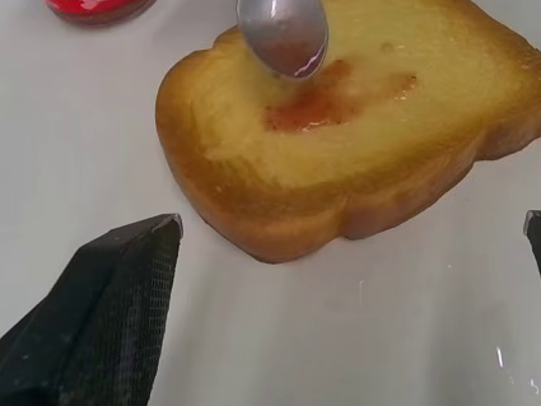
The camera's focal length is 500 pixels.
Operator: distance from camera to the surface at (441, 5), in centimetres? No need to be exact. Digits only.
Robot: 19
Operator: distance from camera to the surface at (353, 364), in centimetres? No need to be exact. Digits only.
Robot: 15
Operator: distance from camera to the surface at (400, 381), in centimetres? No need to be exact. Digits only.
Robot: 14
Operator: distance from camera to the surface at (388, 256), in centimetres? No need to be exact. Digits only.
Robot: 16
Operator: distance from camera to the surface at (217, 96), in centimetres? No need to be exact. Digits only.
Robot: 19
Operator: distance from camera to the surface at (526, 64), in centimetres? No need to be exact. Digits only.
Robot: 17
